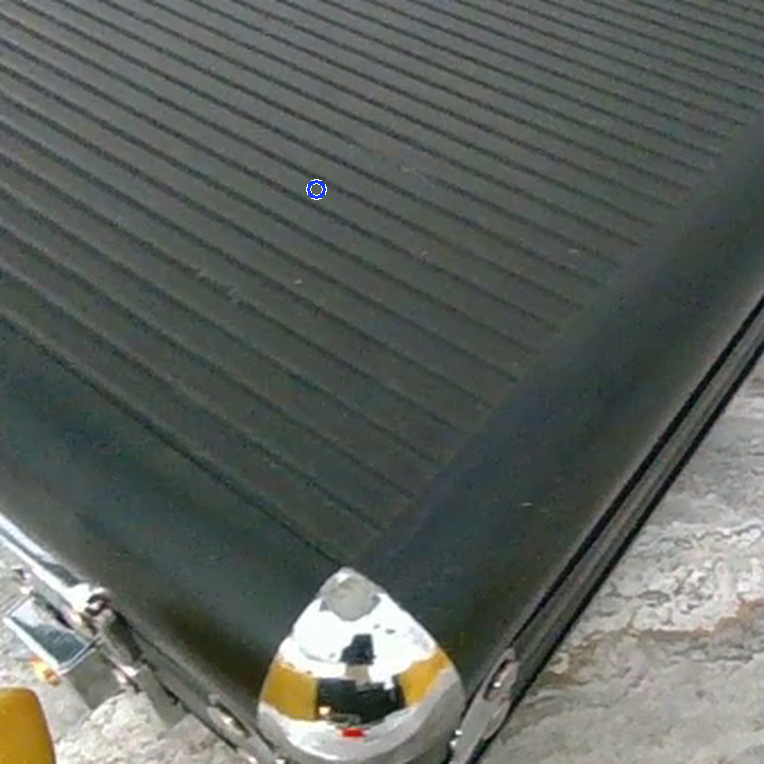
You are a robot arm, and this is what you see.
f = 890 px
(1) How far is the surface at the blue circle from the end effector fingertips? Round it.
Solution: 0.08 m.
